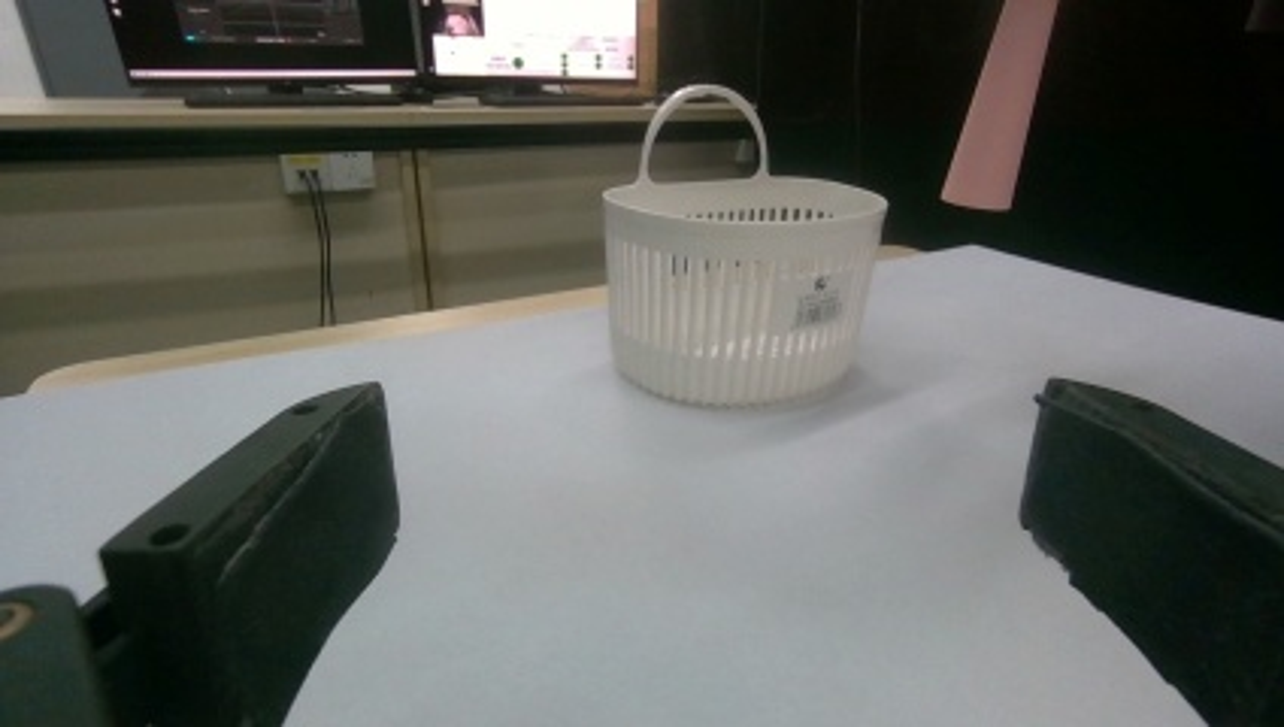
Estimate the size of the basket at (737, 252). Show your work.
Real size: about 13.8 cm
Edge pixels: (607, 222), (866, 282)
Size in pixels = sqrt((866 - 607)^2 + (282 - 222)^2) = 266 px
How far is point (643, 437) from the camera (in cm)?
31.8
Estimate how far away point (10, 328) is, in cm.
116.1
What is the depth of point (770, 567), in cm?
23.9
